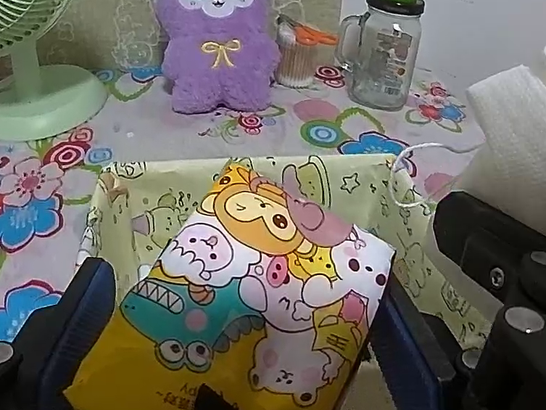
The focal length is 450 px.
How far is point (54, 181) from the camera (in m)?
0.410
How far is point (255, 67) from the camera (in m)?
0.510
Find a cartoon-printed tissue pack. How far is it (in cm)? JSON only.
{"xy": [215, 377], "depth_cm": 7.4}
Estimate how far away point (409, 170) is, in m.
0.438
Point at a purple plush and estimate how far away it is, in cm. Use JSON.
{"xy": [212, 1], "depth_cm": 49.5}
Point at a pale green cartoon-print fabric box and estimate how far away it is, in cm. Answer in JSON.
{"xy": [139, 207], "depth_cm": 28.4}
